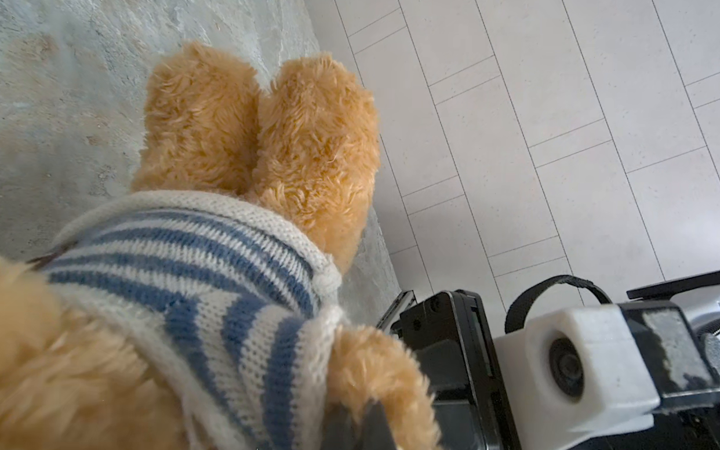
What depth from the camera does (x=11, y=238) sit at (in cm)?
20.0

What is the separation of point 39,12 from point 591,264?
81.7cm

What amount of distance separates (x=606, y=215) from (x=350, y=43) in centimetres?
58.4

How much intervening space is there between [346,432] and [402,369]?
0.022 meters

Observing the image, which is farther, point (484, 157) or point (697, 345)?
point (484, 157)

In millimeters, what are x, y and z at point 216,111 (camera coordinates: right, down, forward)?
(-56, -42, 149)

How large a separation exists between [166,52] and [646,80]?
2.440 ft

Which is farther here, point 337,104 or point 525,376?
point 525,376

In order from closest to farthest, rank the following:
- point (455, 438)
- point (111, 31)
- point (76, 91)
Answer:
point (455, 438) < point (76, 91) < point (111, 31)

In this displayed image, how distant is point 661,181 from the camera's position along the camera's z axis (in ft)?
2.202

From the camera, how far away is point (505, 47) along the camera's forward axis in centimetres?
71.2

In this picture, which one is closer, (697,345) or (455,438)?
(697,345)

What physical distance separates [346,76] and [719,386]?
0.159 m

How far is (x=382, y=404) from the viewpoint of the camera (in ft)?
0.309

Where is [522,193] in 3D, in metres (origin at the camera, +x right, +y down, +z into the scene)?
(0.307, -0.056, 0.738)

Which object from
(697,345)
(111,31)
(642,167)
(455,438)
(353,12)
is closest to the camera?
(697,345)

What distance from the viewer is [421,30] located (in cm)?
75.1

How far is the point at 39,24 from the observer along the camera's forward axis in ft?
0.800

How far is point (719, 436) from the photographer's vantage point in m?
0.171

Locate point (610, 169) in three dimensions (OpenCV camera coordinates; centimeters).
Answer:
(44.7, -9.4, 69.0)

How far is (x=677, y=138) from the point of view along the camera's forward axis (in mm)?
656

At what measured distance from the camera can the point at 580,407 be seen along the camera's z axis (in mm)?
124
